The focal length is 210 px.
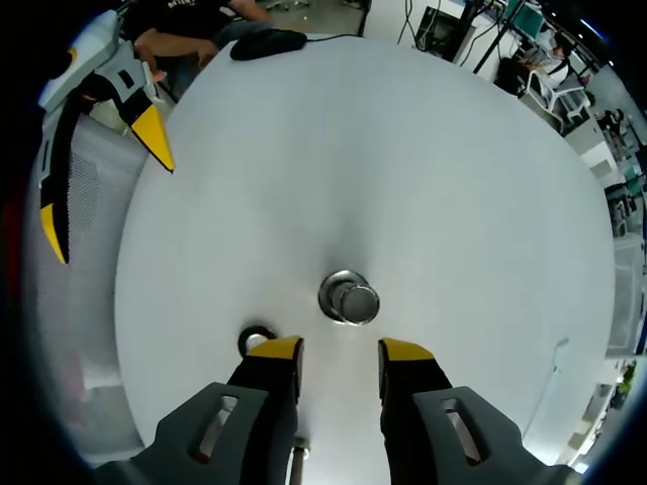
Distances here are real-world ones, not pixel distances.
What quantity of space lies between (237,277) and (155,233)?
4.13 inches

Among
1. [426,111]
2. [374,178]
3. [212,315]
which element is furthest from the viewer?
[426,111]

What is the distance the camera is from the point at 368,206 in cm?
16.8

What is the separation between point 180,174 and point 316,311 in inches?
7.34

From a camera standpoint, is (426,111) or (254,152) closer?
(254,152)

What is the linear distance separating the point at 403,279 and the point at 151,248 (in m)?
0.232

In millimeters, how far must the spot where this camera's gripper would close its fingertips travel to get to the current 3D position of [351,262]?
61

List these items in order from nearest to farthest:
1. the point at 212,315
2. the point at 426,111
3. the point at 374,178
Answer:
the point at 212,315 → the point at 374,178 → the point at 426,111

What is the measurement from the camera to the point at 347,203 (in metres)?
0.168

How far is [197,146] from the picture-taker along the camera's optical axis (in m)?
0.174

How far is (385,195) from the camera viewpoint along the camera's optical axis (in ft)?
0.561

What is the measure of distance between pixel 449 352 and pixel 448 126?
235 millimetres

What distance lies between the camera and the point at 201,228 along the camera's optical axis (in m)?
0.159

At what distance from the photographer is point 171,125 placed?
181mm

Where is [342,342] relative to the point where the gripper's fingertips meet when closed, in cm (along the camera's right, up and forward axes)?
(0.4, -0.9, 2.3)

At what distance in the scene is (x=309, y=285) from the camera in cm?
15.5

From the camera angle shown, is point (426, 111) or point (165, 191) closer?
point (165, 191)

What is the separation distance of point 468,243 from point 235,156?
0.229 m

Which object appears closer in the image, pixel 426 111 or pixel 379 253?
pixel 379 253

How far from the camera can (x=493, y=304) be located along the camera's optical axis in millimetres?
159

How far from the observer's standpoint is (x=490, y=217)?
0.572 ft

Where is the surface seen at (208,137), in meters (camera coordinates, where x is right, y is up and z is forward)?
(-0.128, 0.113, 0.176)

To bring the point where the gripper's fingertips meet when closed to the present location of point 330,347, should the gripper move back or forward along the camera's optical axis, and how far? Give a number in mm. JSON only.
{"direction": "forward", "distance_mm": 22}

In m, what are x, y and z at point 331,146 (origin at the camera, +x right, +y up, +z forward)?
(-0.001, 0.090, 0.177)

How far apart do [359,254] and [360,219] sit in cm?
2.7

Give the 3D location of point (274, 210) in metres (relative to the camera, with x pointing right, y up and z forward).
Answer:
(-0.045, 0.028, 0.164)

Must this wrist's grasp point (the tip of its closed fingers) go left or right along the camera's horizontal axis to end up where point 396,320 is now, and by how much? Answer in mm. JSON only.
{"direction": "right", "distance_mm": 46}
